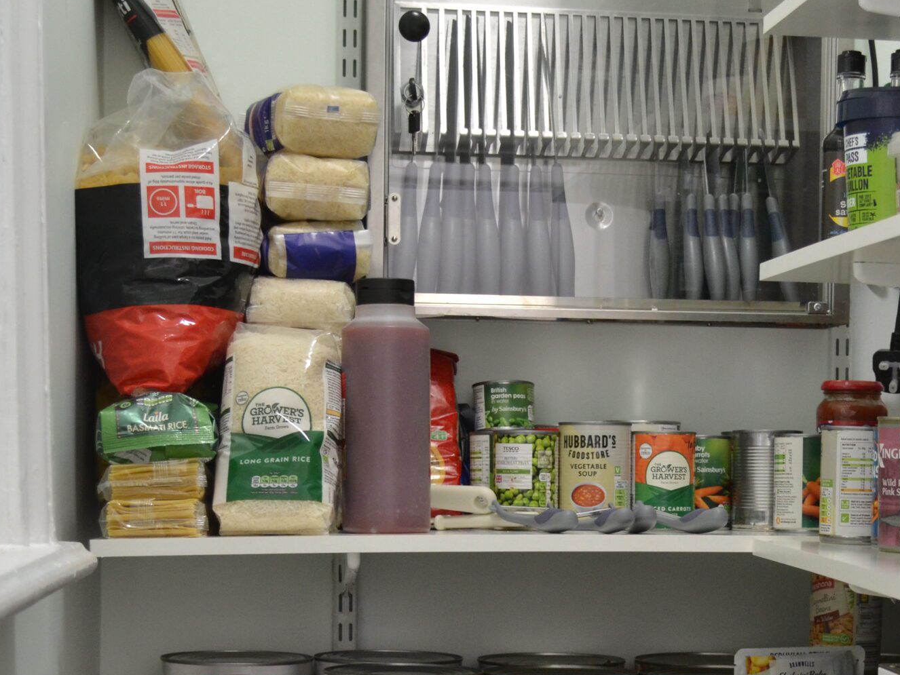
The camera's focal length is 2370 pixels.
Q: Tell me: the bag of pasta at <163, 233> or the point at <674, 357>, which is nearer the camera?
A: bag of pasta at <163, 233>
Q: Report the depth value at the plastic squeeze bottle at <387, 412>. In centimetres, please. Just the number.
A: 197.3
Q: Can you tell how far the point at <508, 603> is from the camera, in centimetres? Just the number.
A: 223.5
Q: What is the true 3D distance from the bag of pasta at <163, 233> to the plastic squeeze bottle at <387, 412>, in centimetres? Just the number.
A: 23.4
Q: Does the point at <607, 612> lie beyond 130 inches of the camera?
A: nope
